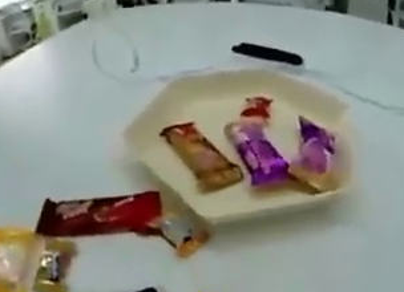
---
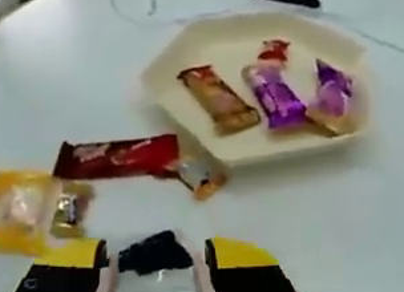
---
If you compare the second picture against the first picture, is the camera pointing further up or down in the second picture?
down
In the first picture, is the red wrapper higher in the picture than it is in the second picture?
no
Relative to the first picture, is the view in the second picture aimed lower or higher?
lower
